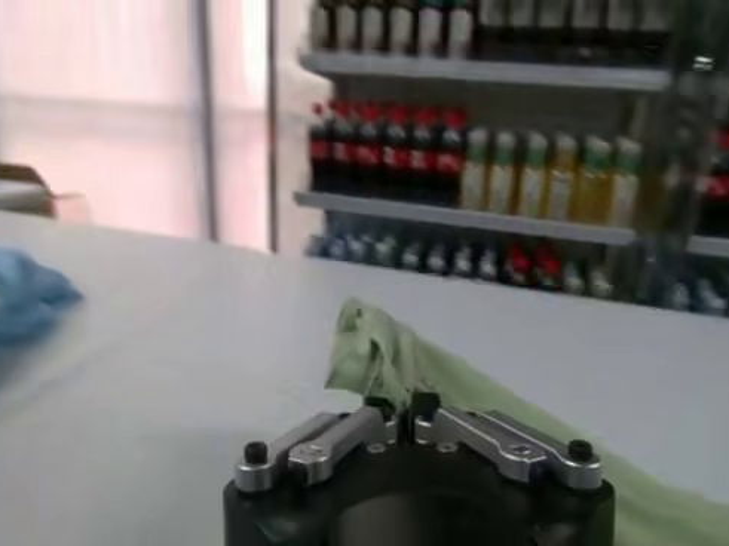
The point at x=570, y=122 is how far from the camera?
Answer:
~4.6 ft.
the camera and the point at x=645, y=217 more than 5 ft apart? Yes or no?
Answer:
No.
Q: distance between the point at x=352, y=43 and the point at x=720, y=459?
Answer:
~3.9 ft.
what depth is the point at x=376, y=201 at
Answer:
~4.3 ft.
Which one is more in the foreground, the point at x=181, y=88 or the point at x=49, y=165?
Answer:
The point at x=181, y=88.
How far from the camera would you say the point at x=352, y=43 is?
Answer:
~4.1 ft.
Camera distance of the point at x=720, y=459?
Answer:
~1.1 ft.
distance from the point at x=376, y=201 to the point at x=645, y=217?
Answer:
~2.1 ft.
